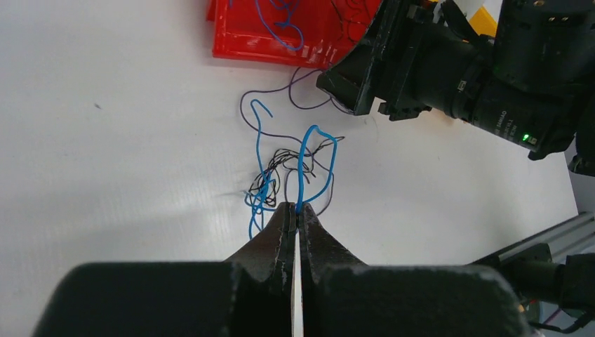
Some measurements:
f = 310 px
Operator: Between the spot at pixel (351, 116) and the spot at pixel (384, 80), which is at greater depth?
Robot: spot at pixel (351, 116)
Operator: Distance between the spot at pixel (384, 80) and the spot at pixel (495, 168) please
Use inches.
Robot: 14.9
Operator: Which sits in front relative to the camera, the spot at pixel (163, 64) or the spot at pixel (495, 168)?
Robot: spot at pixel (163, 64)
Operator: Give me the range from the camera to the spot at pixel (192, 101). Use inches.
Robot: 12.6
